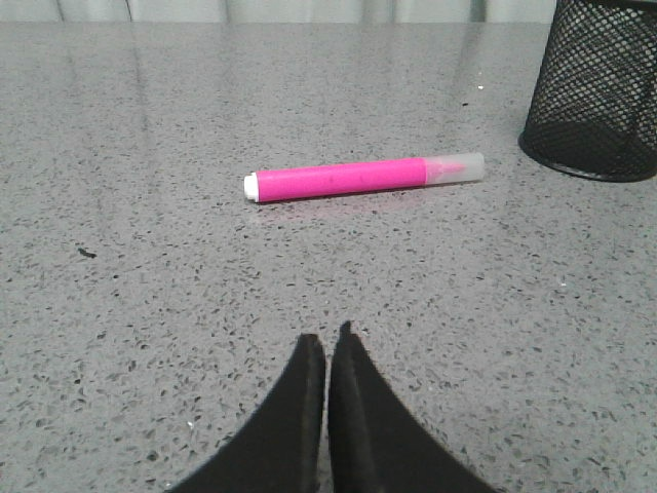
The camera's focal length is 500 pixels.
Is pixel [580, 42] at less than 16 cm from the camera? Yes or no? No
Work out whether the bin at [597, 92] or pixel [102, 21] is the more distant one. Pixel [102, 21]
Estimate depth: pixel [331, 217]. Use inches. 10.0 in
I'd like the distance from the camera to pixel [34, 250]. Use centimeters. 22.4 cm
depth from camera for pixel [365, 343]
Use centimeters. 18.5 cm
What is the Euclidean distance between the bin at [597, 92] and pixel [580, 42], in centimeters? 2.7 cm
